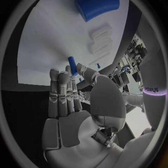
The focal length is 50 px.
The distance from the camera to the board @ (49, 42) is 6.8 centimetres.
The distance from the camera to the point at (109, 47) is 14.8 centimetres.
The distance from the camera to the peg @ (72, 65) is 11.7 centimetres.
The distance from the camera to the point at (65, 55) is 11.8 centimetres.
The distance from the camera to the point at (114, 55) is 21.4 centimetres.
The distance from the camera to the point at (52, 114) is 6.6 centimetres.
